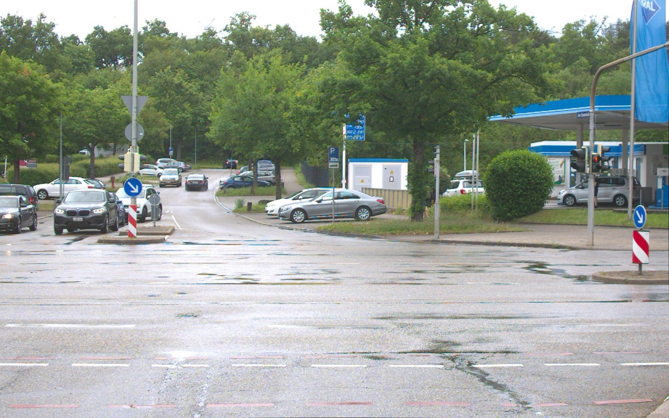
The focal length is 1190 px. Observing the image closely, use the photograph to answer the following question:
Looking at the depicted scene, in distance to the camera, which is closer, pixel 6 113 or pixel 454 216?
pixel 454 216

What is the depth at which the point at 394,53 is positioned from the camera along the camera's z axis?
42.4 meters

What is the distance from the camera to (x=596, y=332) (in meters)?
13.7

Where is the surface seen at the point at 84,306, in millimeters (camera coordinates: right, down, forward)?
(-3314, 1346, 15989)

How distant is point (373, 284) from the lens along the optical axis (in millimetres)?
20203

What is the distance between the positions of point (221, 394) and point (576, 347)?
4647 millimetres

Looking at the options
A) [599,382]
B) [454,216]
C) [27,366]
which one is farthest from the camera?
[454,216]

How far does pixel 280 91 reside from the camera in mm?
69231

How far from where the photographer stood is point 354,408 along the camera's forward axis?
27.8ft

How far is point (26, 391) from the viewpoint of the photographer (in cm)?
909

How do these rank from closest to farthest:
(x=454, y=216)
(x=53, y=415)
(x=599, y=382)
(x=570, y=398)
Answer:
1. (x=53, y=415)
2. (x=570, y=398)
3. (x=599, y=382)
4. (x=454, y=216)

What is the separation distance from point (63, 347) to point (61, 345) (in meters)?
0.09

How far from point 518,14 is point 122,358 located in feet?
115

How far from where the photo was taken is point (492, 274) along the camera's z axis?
74.2 feet

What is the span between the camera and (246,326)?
45.1 ft

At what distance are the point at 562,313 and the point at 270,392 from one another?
7.59 m

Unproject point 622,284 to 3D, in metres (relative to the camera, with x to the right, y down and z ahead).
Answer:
(5.26, 1.42, 21.59)

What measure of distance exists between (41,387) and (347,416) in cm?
261

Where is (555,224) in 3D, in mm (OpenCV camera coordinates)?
(8602, 756, 45938)

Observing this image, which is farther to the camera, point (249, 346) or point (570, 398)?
point (249, 346)

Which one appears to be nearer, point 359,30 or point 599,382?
point 599,382

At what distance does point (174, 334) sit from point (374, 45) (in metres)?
30.4

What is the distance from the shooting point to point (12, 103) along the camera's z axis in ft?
219
